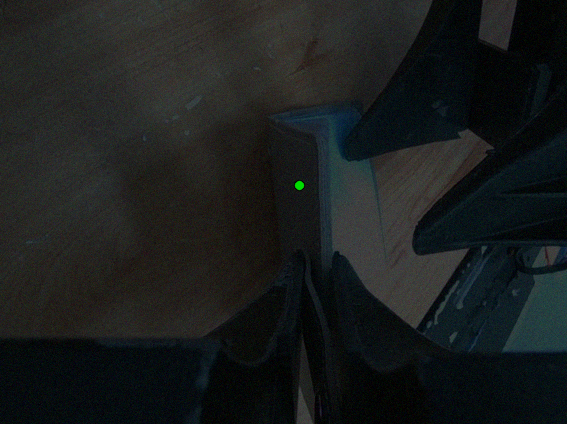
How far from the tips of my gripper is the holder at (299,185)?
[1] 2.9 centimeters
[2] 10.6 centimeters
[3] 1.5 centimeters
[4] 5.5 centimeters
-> 1
